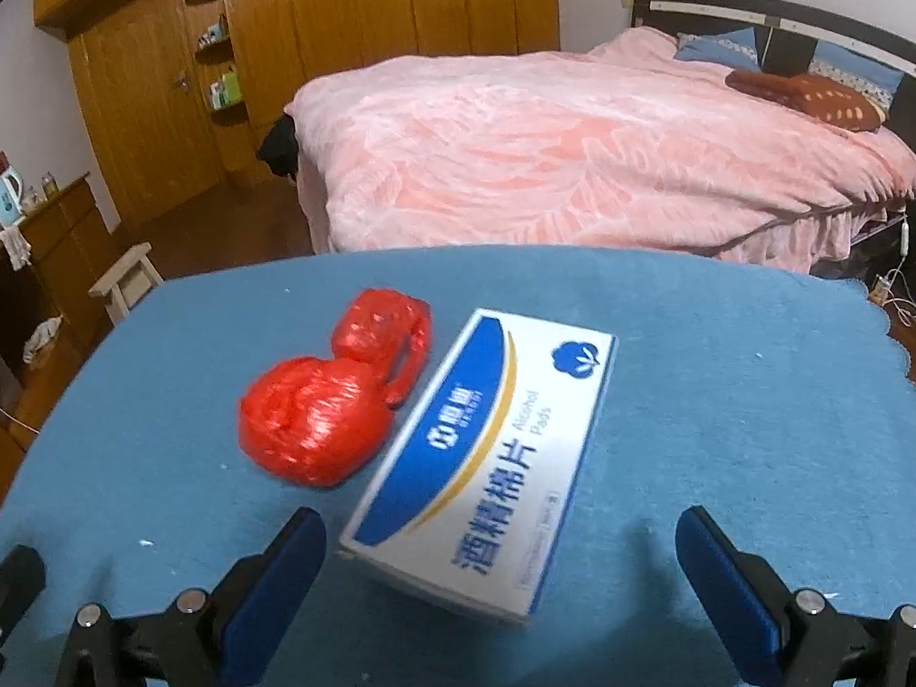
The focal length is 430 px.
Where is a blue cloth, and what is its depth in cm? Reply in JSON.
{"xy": [760, 399], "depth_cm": 16.5}
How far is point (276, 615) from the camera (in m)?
0.076
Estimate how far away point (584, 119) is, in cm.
41.7
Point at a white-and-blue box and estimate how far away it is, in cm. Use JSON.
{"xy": [462, 508], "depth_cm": 10.9}
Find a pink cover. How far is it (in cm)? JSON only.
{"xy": [621, 144], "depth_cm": 40.9}
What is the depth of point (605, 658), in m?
0.106
